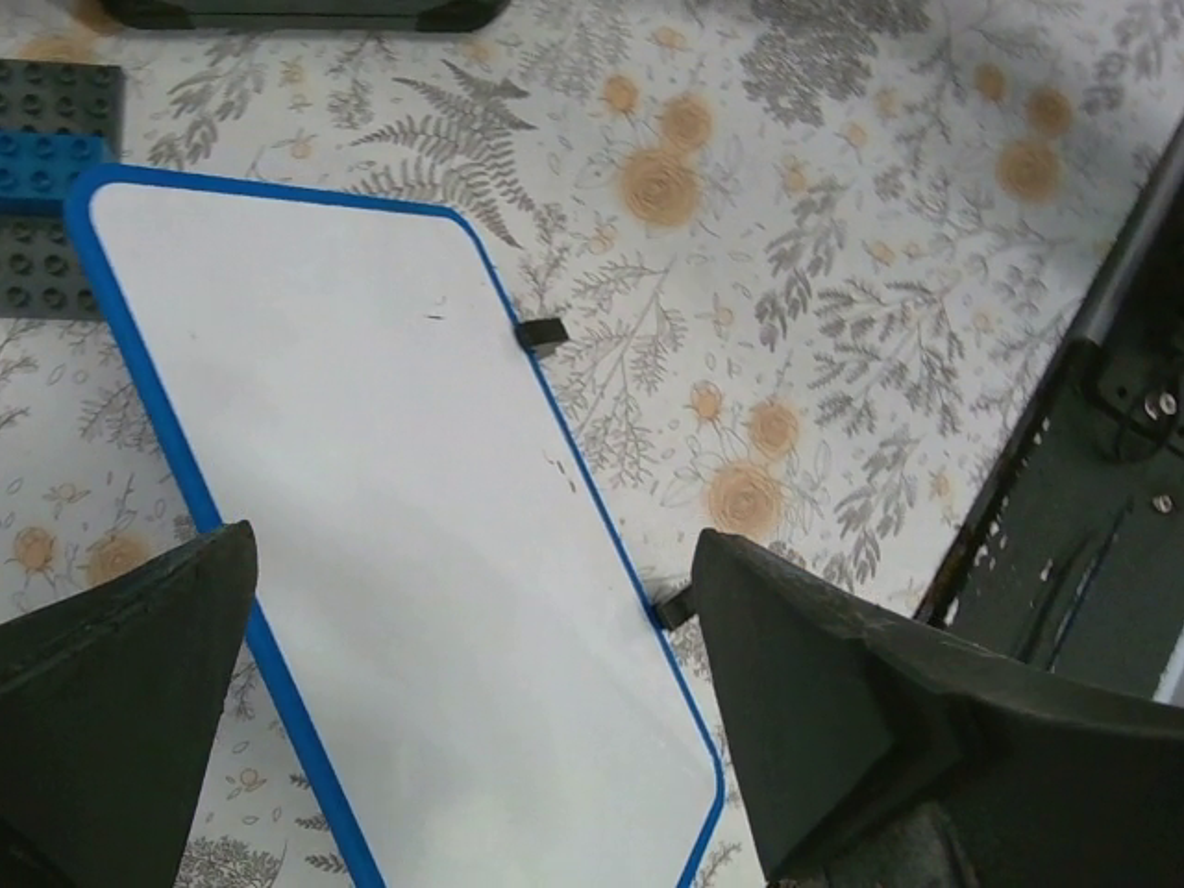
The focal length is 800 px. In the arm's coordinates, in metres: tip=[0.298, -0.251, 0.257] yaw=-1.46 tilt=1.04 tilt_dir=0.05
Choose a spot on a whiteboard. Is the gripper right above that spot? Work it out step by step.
Whiteboard: at (507, 753)
Where the gripper would land: (438, 566)
Offset right in the picture ~ 0.023 m
Offset up in the picture ~ -0.060 m
Picture right, in the arm's axes = (cos(yaw), sin(yaw)) = (cos(-1.46), sin(-1.46)) = (0.111, -0.994)
Picture up, in the arm's axes = (-sin(yaw), cos(yaw)) = (0.994, 0.111)
Move = offset right * picture right + offset up * picture up = 0.023 * (0.111, -0.994) + (-0.060) * (0.994, 0.111) = (-0.057, -0.030) m
Target = tip + move = (0.298, -0.251) + (-0.057, -0.030) = (0.241, -0.281) m
Length of the move = sqrt((-0.057)**2 + (-0.030)**2) = 0.064 m
Lined up (within 0.02 m)? 0.064 >= 0.02, so no
